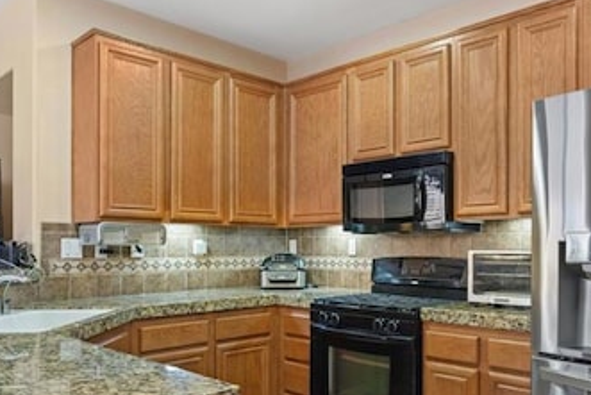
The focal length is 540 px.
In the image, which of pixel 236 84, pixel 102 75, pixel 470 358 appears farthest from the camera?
pixel 236 84

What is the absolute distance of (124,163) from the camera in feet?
10.4

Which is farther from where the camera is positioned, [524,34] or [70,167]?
[70,167]

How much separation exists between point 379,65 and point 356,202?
2.79ft

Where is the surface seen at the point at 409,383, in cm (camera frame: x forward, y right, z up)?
(263, 58, -95)

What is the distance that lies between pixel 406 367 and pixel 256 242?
6.00ft

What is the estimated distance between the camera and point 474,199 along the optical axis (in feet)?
9.45

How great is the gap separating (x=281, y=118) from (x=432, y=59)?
1.26 m

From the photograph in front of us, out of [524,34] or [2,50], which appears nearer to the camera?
[524,34]

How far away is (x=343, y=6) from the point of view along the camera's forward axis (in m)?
3.41

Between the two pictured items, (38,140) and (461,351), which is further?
(38,140)

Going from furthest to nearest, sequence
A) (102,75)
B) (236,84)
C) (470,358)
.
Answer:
(236,84) → (102,75) → (470,358)

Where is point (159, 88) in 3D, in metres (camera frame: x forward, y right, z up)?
(3.35, -0.77, 0.62)

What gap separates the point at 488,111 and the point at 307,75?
163cm

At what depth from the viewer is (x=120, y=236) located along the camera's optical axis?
10.4 feet

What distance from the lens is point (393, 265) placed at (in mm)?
3457

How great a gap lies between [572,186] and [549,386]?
0.73 metres

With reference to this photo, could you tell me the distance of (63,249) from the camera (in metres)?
3.18

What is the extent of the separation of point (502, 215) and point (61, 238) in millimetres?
2436

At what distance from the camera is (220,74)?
12.0 feet

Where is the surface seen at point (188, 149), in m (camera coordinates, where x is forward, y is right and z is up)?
(3.46, -0.64, 0.28)

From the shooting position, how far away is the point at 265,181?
3.88m

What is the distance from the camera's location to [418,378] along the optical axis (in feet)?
8.61
